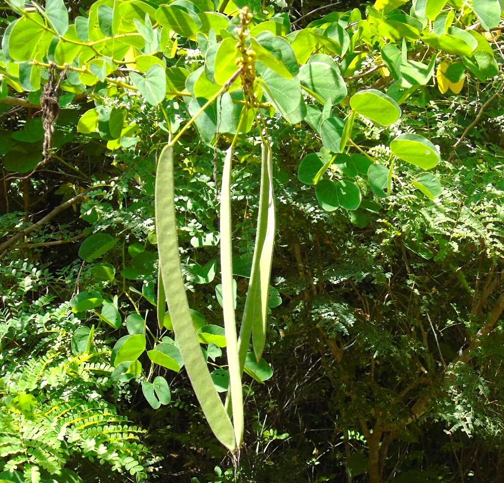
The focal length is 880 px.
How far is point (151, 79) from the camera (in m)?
0.824
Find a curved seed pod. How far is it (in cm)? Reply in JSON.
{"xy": [180, 303], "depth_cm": 66.0}
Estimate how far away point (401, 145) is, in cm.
85.8
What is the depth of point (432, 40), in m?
0.900
